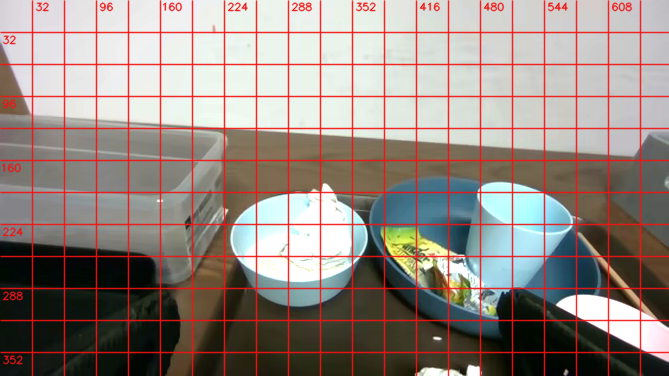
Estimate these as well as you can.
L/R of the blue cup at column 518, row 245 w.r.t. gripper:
right
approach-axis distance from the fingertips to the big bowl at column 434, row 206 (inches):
10.7
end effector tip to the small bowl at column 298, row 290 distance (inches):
6.9
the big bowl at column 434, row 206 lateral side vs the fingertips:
right
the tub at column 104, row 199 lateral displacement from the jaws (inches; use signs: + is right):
-6.6
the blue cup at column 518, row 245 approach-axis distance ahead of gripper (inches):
5.7
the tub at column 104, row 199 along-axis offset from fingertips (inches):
5.7
